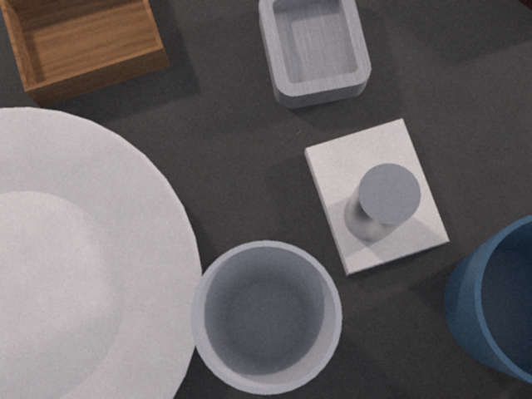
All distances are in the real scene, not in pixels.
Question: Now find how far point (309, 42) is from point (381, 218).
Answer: 15.5 cm

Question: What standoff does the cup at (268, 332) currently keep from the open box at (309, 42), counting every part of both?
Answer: 11.3 cm

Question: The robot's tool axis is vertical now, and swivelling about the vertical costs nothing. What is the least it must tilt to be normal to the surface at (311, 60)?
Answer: 0 degrees

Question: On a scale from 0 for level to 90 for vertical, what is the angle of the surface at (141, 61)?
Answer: 90 degrees

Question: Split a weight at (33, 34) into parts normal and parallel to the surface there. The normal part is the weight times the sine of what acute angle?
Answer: 90 degrees

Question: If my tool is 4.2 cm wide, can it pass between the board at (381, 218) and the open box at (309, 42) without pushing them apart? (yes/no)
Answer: no

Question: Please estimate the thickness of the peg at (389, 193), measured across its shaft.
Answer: 3.4 cm

